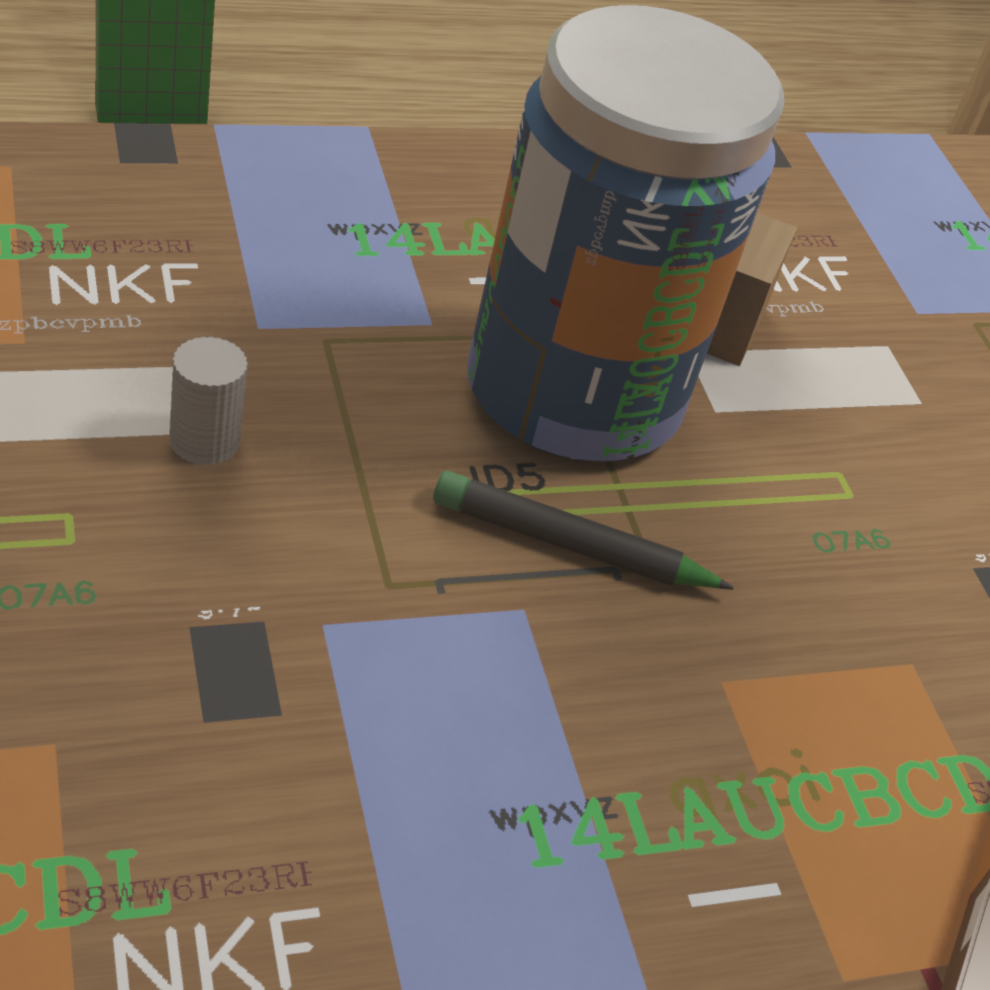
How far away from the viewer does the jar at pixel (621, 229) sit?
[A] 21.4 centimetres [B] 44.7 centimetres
[B] 44.7 centimetres
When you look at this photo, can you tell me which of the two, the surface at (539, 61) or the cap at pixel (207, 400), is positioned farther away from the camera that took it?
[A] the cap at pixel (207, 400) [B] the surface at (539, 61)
[B] the surface at (539, 61)
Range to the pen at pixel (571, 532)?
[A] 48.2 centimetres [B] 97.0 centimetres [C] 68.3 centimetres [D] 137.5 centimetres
[A] 48.2 centimetres
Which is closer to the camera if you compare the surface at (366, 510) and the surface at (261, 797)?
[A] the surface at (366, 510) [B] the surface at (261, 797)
[B] the surface at (261, 797)
